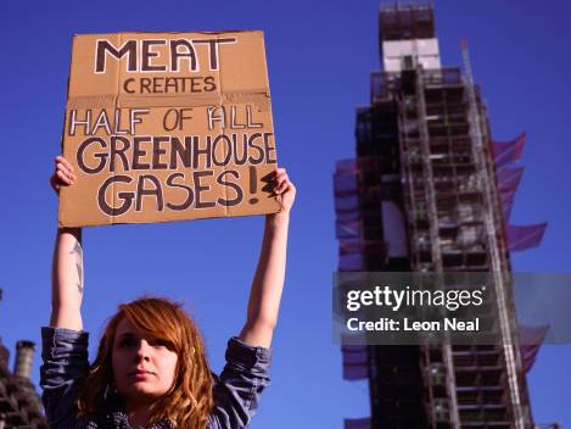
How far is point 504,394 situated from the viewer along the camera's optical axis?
4626 cm

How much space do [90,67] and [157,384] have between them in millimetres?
1880

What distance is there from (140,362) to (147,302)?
0.79 feet

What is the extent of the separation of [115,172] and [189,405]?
49.3 inches

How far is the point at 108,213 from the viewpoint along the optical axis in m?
3.83

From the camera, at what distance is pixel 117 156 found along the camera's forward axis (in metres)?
4.03

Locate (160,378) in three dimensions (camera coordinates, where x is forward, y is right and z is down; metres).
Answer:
(3.12, -0.41, 0.54)

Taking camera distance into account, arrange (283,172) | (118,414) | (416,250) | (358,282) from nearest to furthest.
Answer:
(118,414)
(283,172)
(358,282)
(416,250)

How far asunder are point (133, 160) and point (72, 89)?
0.56 meters

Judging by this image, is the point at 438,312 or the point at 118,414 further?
the point at 438,312

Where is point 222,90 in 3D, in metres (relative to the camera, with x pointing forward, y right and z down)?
(4.33, -0.29, -0.56)

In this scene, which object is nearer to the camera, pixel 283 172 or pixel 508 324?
pixel 283 172

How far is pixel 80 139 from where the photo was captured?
4.09 meters

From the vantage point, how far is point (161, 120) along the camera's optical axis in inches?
165

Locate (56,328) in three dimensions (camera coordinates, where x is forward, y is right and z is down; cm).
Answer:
(334, -81, 40)

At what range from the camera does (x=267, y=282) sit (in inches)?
138

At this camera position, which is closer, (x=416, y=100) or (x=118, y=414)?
(x=118, y=414)

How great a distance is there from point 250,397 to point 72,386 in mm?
612

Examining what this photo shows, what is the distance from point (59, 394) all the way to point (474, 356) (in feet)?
152

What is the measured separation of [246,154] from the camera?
3.99 m

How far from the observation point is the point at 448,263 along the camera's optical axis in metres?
50.1

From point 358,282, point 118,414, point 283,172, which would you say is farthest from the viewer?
point 358,282

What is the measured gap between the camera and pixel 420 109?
55849mm
